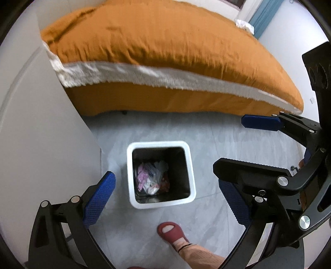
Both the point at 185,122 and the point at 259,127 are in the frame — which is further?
the point at 185,122

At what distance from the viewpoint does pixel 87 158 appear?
1.260 feet

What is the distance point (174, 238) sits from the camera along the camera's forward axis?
502 mm

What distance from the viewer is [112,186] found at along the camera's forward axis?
10.3 cm

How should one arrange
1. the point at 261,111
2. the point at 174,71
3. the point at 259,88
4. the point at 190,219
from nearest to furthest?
1. the point at 174,71
2. the point at 259,88
3. the point at 190,219
4. the point at 261,111

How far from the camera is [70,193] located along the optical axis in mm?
218

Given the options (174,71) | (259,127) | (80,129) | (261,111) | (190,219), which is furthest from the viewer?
(261,111)

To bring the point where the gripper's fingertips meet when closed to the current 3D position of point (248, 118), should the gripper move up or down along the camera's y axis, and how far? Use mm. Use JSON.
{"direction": "up", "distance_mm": 60}

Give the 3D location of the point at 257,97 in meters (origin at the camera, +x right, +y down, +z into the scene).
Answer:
(0.527, -0.237, 0.565)

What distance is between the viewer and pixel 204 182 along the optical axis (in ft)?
2.328

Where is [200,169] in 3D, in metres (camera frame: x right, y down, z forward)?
(0.213, 0.186, 0.735)

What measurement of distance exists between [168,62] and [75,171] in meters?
0.439

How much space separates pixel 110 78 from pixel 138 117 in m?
0.397

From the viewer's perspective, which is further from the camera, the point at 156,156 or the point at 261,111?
the point at 261,111

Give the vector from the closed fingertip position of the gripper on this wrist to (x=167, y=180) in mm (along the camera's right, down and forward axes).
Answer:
(10, 179, 502)

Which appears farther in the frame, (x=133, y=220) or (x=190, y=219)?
(x=190, y=219)

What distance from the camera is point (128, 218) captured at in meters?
0.551

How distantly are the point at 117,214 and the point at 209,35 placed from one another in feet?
3.308

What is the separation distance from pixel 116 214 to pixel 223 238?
2.293 ft

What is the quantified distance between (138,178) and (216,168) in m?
0.578

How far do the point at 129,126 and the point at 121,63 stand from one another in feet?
1.437

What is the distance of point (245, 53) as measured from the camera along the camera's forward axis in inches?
17.98

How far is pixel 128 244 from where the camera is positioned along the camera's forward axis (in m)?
0.487

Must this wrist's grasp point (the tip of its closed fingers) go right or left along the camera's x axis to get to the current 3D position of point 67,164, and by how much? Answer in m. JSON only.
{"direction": "left", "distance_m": 0.234}

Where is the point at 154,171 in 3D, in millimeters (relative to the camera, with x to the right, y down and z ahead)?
(-55, 171, 628)

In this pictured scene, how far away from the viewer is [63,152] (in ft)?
0.720

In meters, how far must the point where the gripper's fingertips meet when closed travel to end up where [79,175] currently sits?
0.307
